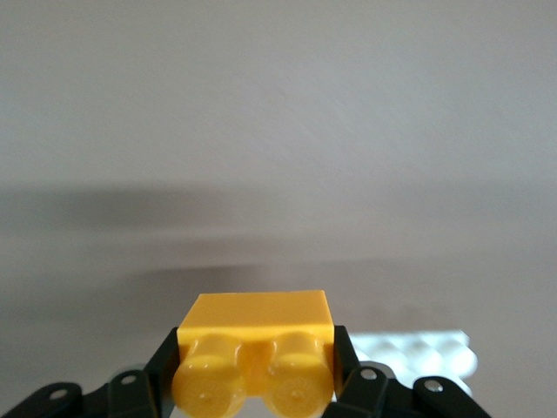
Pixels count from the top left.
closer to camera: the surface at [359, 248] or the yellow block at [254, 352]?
The yellow block at [254, 352] is closer to the camera.
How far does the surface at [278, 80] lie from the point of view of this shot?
I'd say 9.6 inches.
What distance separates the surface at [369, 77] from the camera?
9.9 inches.
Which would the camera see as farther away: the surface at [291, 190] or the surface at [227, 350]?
The surface at [291, 190], by depth.
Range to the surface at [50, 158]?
Maybe 9.0 inches.
